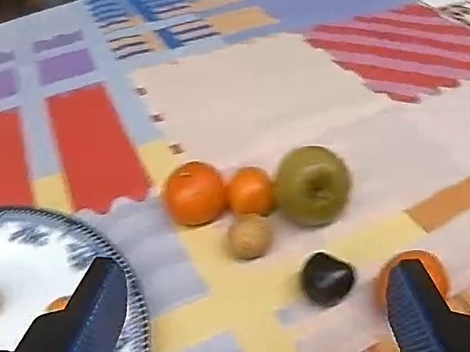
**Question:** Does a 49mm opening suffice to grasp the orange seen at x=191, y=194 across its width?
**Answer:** yes

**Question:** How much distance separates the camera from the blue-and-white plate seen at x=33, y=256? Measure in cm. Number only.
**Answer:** 28.9

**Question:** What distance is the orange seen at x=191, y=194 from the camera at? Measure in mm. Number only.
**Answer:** 305

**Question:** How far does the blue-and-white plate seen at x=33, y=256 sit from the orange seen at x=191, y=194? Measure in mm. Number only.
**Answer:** 110

